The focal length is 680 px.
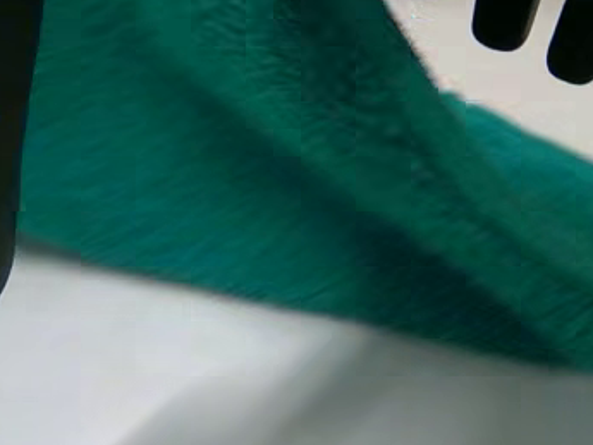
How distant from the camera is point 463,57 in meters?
0.411

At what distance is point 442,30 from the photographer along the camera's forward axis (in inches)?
18.81

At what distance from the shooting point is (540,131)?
0.306 meters

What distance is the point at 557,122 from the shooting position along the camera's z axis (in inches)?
12.37
